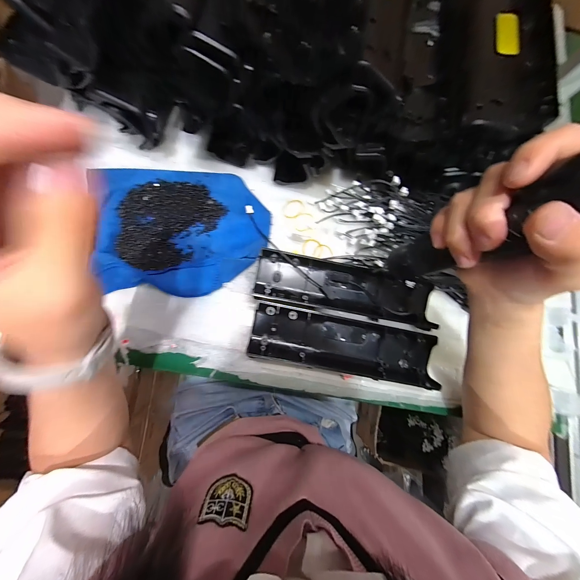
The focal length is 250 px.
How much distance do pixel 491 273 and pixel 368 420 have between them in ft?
3.10

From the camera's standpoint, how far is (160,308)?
32.2 centimetres

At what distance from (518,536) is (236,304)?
0.34 m

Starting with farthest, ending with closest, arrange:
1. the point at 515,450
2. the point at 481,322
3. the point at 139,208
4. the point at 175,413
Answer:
the point at 175,413
the point at 139,208
the point at 515,450
the point at 481,322

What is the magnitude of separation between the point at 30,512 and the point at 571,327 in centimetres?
67.5

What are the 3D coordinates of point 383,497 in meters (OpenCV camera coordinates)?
(0.092, 0.204, 0.242)

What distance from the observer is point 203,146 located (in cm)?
36.2

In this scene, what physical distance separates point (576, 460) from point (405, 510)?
0.32 meters

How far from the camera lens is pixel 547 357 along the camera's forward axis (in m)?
0.38

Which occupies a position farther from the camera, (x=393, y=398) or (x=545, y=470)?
(x=393, y=398)

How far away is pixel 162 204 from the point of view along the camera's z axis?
336 mm

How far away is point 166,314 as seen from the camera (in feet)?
1.06

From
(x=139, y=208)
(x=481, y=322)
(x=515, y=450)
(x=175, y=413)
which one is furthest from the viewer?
(x=175, y=413)

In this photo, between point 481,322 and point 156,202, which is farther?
point 156,202

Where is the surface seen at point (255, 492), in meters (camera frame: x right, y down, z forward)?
(-0.034, 0.196, 0.237)

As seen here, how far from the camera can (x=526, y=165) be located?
0.12 metres

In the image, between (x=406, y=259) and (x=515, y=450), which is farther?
(x=406, y=259)

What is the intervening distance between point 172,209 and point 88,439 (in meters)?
0.27

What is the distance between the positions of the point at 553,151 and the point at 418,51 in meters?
0.30

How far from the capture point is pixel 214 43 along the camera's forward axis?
224 millimetres

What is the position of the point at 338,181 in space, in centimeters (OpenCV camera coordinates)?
(7.5, -16.9, 38.4)

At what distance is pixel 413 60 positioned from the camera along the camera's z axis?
0.988 feet

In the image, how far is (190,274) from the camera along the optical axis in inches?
12.96
